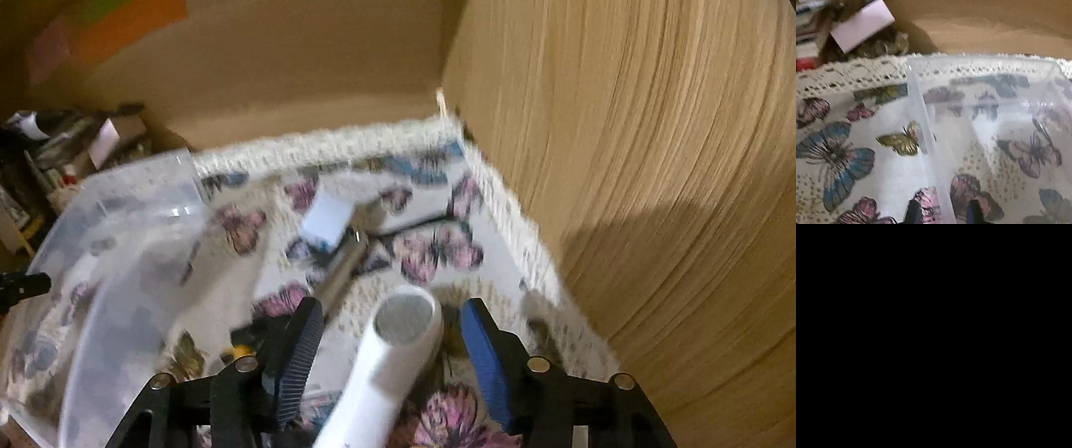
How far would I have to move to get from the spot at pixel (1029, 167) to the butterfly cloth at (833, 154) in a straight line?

0.197 metres

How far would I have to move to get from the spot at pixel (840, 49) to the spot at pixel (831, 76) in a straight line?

0.042 metres

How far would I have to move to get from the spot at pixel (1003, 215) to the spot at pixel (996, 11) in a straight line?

0.313 metres

